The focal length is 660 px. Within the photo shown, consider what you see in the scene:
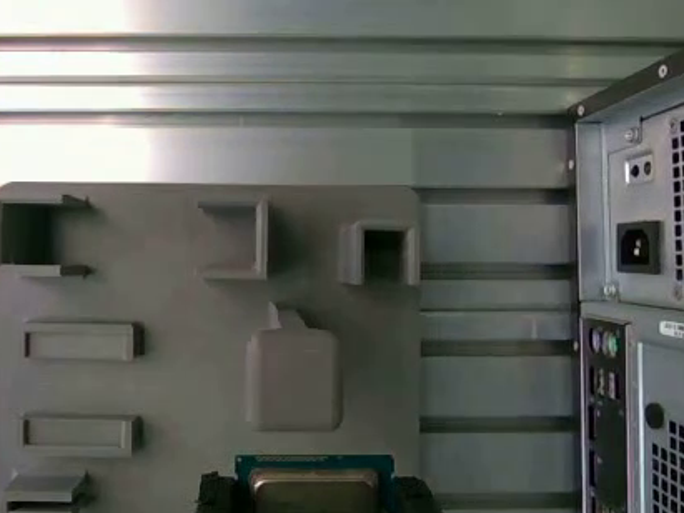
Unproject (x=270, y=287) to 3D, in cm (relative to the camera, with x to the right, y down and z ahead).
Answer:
(-3.7, 1.6, 33.5)

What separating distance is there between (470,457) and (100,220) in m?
0.23

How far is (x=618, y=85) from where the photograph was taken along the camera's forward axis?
1.005ft

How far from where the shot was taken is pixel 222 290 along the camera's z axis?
33.2 cm

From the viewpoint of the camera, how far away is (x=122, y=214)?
327 mm

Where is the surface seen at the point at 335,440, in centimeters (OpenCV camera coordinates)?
(-0.4, 9.3, 33.7)

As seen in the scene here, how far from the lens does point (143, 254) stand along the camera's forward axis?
12.90 inches

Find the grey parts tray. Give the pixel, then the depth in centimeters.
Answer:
(163, 337), 32.8 centimeters

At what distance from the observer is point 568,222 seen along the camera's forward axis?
1.173ft

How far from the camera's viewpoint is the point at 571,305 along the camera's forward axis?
35.8 cm

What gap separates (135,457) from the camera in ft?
1.07

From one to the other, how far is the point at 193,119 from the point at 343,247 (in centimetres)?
10.4

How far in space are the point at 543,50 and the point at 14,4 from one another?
281mm

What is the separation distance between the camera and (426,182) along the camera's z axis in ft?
1.15

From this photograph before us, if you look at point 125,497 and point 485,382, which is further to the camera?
point 485,382

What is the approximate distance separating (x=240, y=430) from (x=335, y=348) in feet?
0.51

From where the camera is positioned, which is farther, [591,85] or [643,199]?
[591,85]
